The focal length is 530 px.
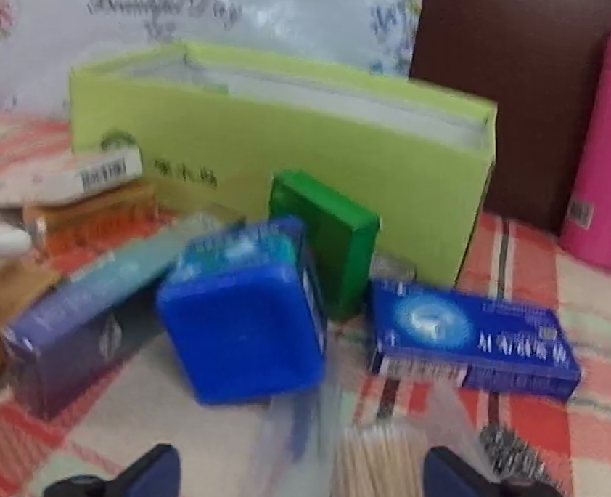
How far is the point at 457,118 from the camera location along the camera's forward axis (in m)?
0.418

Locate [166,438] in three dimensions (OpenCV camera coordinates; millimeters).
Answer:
(-54, 72, 193)

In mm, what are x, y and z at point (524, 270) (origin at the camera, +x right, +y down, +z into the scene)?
(154, 12, 360)

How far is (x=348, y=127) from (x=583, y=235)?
0.228 m

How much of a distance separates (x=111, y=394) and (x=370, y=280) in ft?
0.470

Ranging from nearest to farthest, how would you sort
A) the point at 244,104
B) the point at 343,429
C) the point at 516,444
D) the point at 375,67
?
1. the point at 516,444
2. the point at 343,429
3. the point at 244,104
4. the point at 375,67

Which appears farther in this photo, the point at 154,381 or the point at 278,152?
the point at 278,152

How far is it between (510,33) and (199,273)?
1.162 feet

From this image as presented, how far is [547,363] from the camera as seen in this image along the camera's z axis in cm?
24.5

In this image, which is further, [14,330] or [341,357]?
[341,357]

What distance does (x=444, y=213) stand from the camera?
0.295m

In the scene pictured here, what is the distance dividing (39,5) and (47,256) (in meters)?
0.387

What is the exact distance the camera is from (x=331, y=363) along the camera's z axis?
251mm

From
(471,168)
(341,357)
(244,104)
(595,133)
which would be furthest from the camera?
(595,133)

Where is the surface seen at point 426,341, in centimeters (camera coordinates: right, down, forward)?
(5.7, 4.3, 24.7)

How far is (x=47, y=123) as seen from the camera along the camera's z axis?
514 mm

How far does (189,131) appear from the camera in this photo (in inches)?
12.84

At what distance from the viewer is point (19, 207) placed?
309 mm

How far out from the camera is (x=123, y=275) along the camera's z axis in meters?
0.219

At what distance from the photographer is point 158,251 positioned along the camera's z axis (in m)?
0.241

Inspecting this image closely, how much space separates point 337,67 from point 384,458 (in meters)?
0.341

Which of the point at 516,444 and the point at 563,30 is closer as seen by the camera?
the point at 516,444

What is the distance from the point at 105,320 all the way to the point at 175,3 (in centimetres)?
38.6
